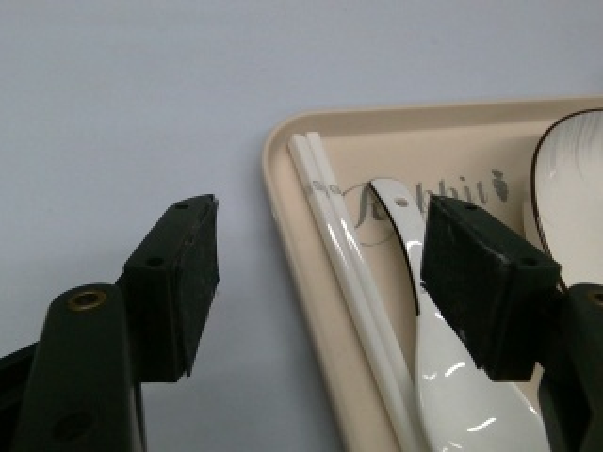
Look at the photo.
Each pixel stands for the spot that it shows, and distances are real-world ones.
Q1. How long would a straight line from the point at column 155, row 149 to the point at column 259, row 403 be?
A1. Roughly 11.4 centimeters in a straight line.

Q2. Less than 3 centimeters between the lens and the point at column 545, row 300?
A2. No

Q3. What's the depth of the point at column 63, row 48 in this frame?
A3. It's about 19.6 centimeters away.

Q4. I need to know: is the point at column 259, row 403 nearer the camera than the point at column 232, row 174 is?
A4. Yes

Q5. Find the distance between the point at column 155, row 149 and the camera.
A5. It's 17.9 centimeters away.

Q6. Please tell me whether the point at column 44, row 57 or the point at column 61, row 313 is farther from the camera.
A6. It's the point at column 44, row 57.

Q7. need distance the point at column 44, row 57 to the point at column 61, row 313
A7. 17.8 centimeters

